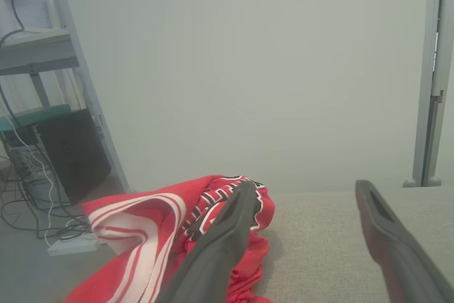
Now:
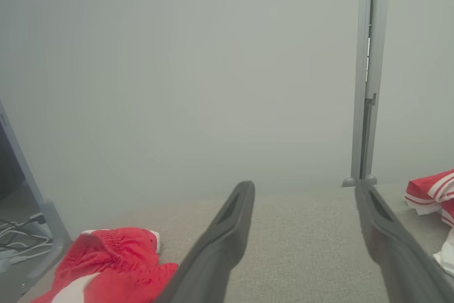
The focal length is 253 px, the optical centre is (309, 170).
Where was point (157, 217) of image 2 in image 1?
hidden
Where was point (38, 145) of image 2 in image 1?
[129, 142]
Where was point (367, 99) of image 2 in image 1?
[433, 96]
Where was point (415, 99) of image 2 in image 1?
out of view
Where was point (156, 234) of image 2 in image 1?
hidden
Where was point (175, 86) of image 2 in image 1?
[245, 88]
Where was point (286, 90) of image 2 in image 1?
[348, 89]
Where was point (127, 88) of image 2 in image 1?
[203, 91]
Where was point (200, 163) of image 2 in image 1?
[264, 160]
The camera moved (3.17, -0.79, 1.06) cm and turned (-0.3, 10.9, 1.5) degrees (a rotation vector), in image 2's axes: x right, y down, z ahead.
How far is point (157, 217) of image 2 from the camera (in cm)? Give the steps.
In image 1: hidden, so can't triangulate
Depth by eye ≈ 41.4 cm
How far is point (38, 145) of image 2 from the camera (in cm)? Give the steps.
In image 1: (129, 142)
Lens distortion: too large to triangulate
Depth by eye ≈ 67.1 cm
